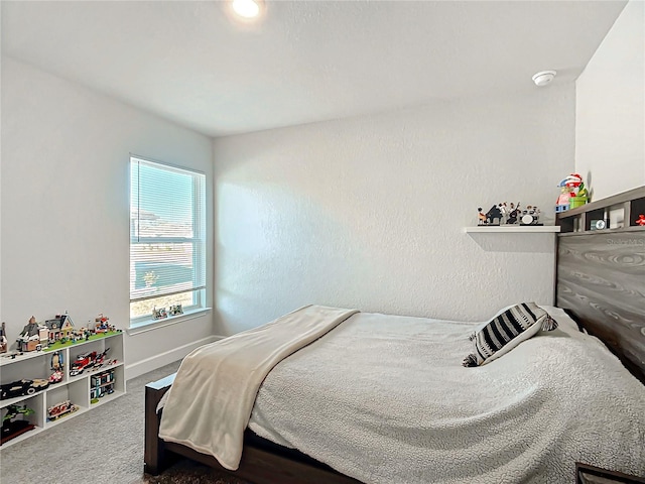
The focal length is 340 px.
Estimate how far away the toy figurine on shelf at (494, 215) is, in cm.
285.5
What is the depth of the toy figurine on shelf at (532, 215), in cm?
274.1
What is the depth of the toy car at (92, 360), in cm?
266.2
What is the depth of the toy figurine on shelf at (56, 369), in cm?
246.7
